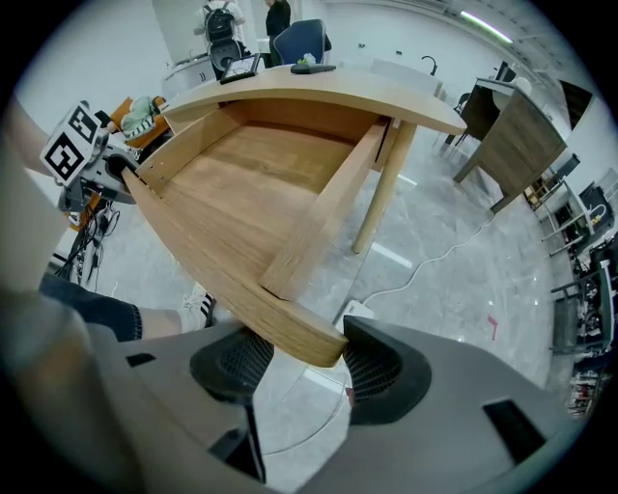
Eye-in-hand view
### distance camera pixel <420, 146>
84.6 centimetres

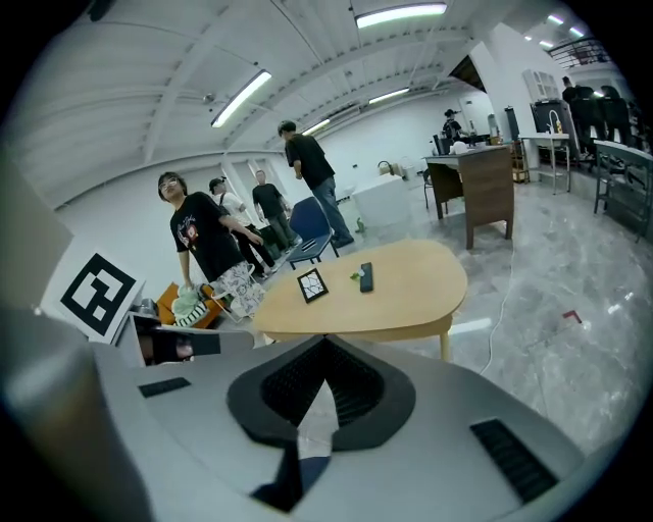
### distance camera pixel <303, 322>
57.4 centimetres

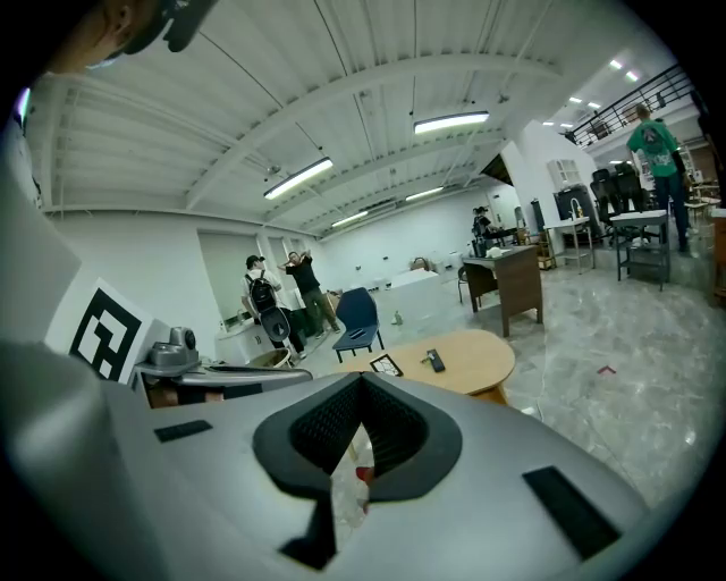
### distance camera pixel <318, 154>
222.8 centimetres

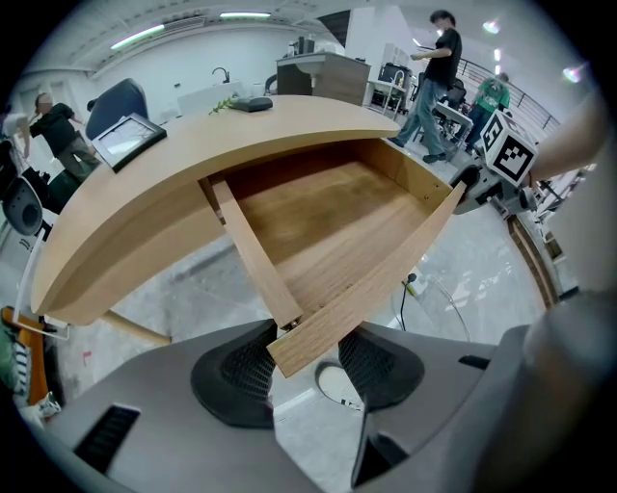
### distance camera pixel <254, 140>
11.8 centimetres

